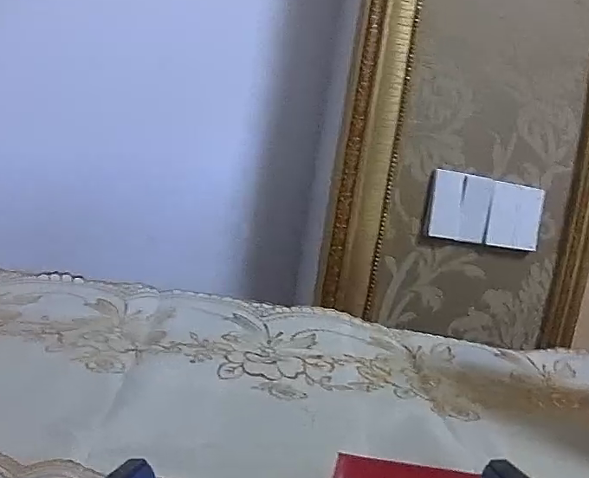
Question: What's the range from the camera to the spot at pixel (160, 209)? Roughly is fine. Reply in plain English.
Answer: Roughly 0.87 metres.

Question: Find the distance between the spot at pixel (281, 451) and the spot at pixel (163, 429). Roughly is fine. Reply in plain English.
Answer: They're about 0.07 metres apart.

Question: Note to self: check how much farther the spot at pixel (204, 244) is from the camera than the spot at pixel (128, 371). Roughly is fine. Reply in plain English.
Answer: Just about 0.49 metres.

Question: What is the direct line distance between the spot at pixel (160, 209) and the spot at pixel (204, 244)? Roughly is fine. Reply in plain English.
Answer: Somewhere around 0.08 metres.

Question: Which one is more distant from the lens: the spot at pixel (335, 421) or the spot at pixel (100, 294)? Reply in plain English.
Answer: The spot at pixel (100, 294) is deeper.

